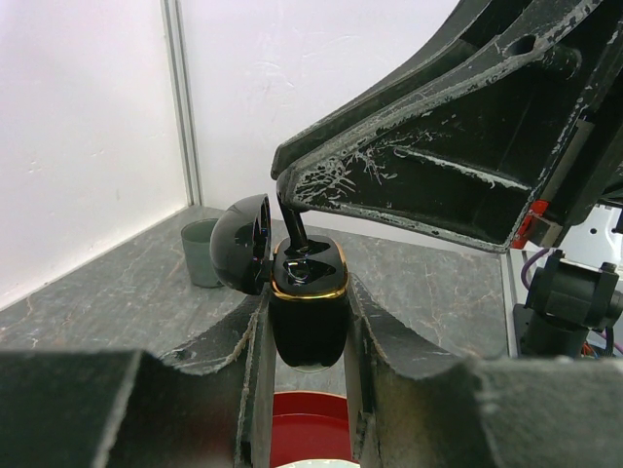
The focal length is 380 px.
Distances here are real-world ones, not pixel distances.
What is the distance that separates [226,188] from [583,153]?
875 mm

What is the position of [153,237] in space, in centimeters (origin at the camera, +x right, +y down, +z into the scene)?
(-33.6, 0.4, 78.0)

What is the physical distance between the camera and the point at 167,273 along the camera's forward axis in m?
0.658

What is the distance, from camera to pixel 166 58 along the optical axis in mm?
818

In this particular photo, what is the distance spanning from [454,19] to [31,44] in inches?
26.58

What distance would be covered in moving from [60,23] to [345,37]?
474mm

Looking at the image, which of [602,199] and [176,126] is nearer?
[602,199]

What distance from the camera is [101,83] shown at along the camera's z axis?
0.686m

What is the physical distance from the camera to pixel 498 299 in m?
0.607

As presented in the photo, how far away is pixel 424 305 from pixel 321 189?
516mm

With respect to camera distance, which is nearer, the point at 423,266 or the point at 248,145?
the point at 423,266

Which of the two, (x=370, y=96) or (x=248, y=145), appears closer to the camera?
(x=370, y=96)

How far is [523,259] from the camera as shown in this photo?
719 mm

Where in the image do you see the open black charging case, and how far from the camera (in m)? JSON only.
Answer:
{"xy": [310, 297], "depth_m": 0.105}

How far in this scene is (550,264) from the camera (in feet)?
1.389

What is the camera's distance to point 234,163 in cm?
90.0

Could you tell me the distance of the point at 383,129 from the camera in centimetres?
11.3

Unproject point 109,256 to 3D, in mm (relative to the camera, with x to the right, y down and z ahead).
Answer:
(-387, 40, 707)

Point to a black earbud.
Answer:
[292,229]
